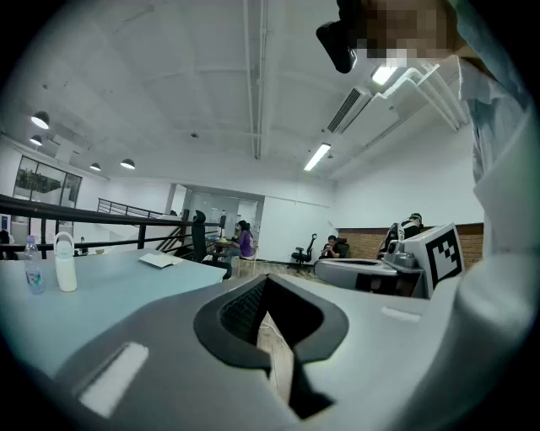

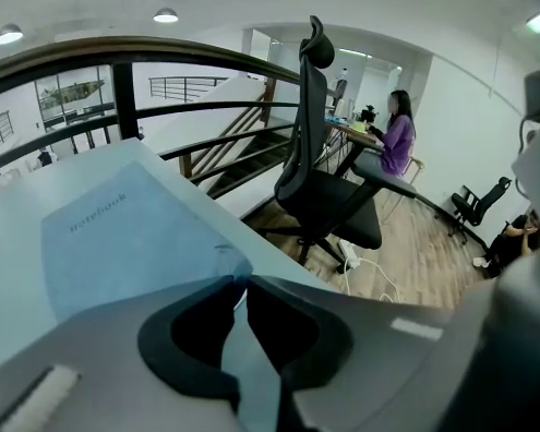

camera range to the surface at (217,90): 1.9 m
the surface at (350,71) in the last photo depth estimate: 3.2 m
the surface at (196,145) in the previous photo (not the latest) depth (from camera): 4.2 m
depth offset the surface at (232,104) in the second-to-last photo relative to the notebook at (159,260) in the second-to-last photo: 1.6 m
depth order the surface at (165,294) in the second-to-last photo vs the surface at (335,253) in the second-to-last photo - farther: The surface at (335,253) in the second-to-last photo
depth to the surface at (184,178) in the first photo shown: 4.1 m
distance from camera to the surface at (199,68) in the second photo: 3.3 m
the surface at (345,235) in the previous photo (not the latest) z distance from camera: 3.6 m
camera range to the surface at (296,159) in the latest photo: 0.8 m
